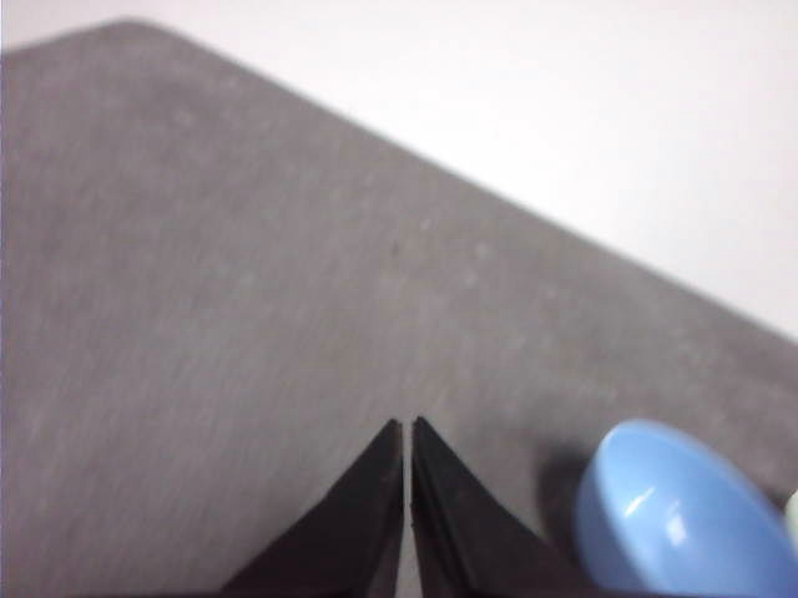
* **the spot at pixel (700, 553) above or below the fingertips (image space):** Below.
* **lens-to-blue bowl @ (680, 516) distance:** 34.0 centimeters.
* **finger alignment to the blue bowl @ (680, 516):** Right: 16.1 centimeters / down: 17.0 centimeters.
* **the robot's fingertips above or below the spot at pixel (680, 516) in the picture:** Above.
